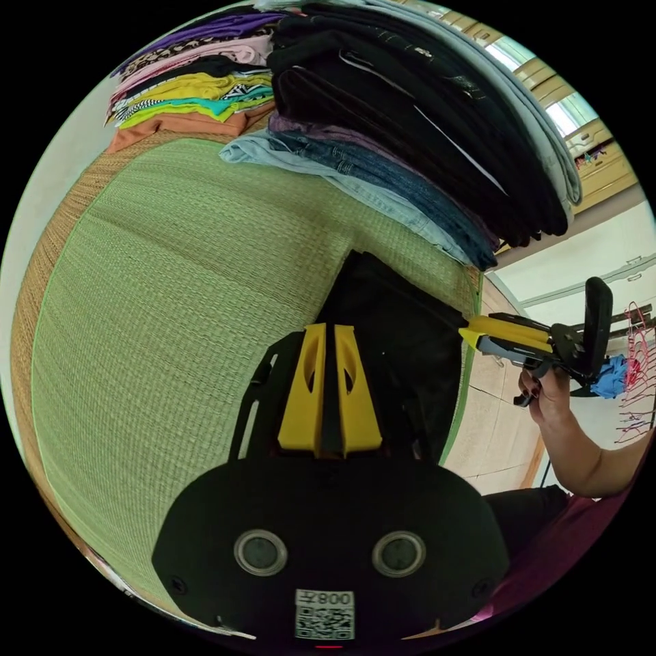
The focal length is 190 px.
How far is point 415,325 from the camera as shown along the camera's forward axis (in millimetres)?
386

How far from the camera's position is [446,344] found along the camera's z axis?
1.327ft

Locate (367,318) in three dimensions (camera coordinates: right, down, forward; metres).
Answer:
(0.068, -0.031, 0.360)

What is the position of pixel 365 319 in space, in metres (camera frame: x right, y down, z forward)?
(0.065, -0.029, 0.359)

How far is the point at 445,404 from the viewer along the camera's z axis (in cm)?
39.1

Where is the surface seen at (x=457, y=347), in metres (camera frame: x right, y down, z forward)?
(0.309, 0.030, 0.413)

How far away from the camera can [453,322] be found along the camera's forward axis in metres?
0.411

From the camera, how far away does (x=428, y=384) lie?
1.257 feet

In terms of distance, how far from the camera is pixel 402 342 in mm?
374

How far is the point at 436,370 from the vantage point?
0.392 metres

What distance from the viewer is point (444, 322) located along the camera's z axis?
0.406 meters

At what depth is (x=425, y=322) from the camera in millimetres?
394
